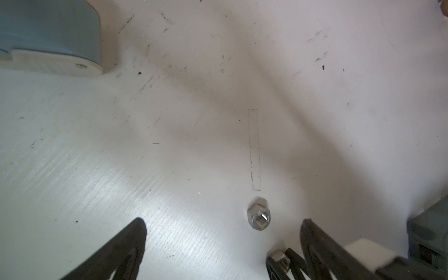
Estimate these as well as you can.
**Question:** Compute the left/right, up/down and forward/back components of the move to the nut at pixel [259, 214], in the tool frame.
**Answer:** Go 4.2 centimeters right, 6.4 centimeters down and 6.2 centimeters forward.

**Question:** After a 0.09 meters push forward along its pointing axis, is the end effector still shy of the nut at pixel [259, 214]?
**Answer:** nope

